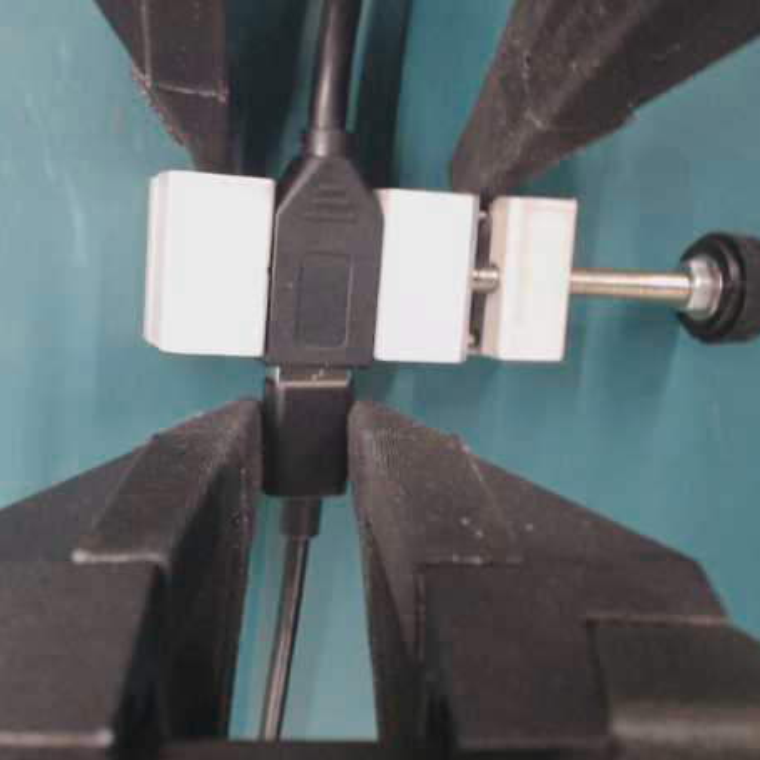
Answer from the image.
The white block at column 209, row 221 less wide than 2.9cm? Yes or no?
yes

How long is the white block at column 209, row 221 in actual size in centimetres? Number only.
2.6

